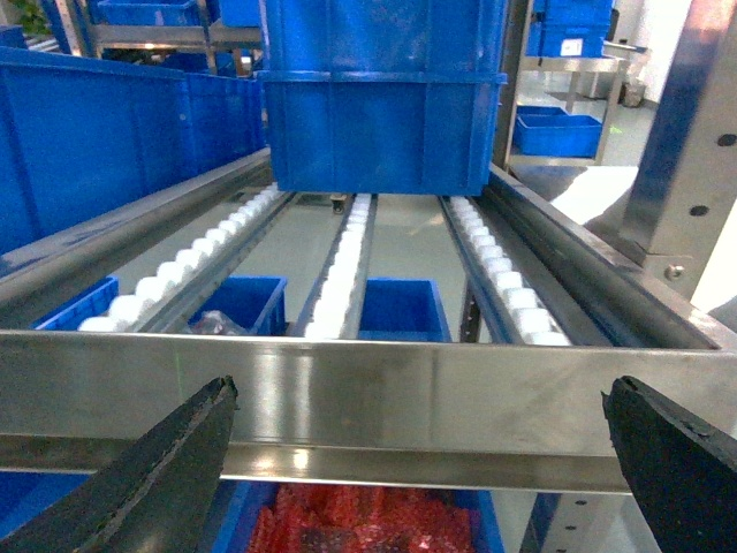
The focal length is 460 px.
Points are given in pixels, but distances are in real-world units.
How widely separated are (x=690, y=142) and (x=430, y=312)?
1003 millimetres

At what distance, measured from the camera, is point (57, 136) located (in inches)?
17.29

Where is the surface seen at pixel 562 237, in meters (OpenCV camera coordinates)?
(0.189, -0.050, 0.470)

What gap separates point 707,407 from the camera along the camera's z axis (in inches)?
9.46

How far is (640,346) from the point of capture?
321mm

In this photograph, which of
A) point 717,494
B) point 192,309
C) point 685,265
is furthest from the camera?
point 192,309

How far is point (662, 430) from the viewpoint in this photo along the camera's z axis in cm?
8.3

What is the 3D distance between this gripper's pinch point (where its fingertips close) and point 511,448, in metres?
0.18

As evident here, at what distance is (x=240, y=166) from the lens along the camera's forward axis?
2.652 ft

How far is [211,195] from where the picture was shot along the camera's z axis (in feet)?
2.21

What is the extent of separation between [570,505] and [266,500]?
433mm

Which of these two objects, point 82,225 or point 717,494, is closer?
point 717,494

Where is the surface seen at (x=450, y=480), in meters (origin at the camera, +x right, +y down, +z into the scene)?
(0.043, 0.113, 0.269)

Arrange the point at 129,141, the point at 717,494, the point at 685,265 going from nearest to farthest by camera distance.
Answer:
the point at 717,494, the point at 685,265, the point at 129,141

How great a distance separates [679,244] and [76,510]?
387mm

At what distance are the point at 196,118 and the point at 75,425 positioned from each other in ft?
1.94

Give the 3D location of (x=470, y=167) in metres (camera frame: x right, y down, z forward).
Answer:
(0.137, -0.175, 0.676)

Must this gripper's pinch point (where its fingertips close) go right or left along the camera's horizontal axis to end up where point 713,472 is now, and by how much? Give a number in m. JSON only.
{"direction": "right", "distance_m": 0.044}

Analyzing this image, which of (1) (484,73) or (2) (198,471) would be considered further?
(1) (484,73)

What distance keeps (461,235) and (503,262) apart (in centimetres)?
12.7

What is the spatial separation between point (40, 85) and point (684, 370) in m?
0.54

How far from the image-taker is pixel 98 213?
512 millimetres

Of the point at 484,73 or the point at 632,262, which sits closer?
the point at 632,262

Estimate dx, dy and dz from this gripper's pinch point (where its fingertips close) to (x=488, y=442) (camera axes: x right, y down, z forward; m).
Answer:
(0.053, 0.064, 0.156)

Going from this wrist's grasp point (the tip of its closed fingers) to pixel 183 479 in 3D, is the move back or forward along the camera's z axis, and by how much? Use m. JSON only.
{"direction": "back", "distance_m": 0.024}

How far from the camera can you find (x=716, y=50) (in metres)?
0.28

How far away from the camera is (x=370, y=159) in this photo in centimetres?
68.4
